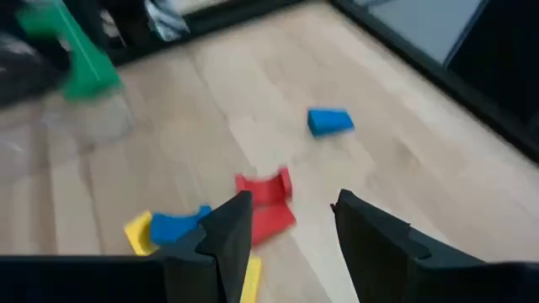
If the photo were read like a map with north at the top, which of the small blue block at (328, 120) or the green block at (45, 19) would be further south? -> the small blue block
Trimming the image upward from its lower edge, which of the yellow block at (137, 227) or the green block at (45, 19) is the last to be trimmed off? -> the green block
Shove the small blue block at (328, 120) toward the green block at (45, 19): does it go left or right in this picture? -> left
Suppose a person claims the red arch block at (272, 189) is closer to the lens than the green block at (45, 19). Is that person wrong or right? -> wrong
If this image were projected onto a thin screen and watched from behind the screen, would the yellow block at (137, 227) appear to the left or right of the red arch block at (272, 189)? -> right
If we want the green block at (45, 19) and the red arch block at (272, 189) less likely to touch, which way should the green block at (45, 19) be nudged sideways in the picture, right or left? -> left
